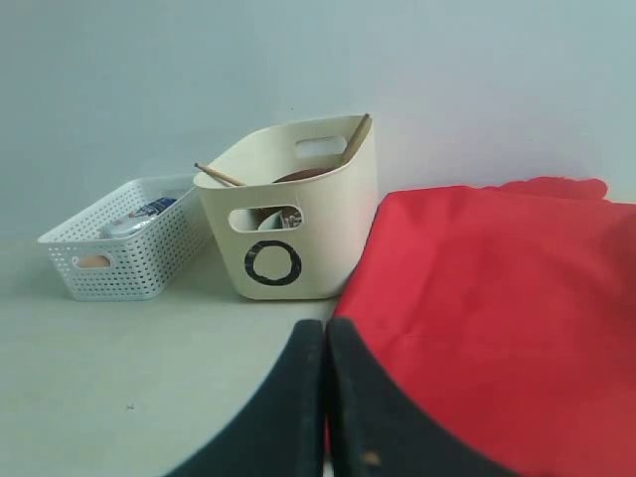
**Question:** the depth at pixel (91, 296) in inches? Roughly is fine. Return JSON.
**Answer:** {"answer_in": 24}

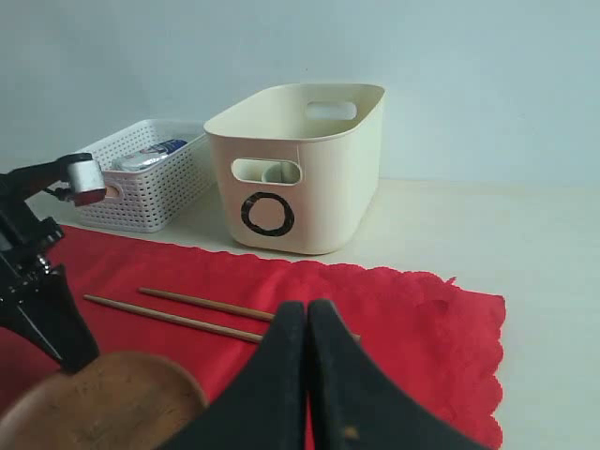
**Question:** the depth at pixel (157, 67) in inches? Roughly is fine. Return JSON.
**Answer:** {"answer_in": 28}

